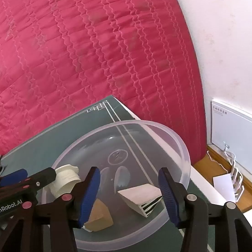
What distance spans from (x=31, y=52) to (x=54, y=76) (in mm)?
153

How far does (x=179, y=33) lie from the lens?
1.799 feet

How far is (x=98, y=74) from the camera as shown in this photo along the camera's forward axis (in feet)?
1.760

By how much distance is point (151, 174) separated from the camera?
0.188 metres

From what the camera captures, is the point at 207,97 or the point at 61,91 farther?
the point at 207,97

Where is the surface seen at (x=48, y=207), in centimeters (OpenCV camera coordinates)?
(-4.7, 4.8, 6.5)

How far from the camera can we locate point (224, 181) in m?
0.693

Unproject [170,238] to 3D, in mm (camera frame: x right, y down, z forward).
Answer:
(46, 116, 107)

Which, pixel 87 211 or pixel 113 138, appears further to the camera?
pixel 113 138

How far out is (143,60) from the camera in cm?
56.1

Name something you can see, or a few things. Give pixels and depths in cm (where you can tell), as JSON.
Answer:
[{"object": "striped wedge", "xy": [141, 195], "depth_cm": 13.6}, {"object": "tan wedge", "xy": [100, 218], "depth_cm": 12.6}, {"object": "clear plastic bowl", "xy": [178, 143]}, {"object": "white wall box", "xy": [241, 134], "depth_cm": 54.0}]

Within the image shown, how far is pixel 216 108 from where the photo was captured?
2.226ft

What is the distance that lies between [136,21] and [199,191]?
63.3 centimetres

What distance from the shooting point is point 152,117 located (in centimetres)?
66.6

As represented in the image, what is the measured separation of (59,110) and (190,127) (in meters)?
0.705

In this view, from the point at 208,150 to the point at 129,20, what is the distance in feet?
3.215

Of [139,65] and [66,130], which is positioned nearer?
[66,130]

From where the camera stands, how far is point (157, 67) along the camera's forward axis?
23.11 inches
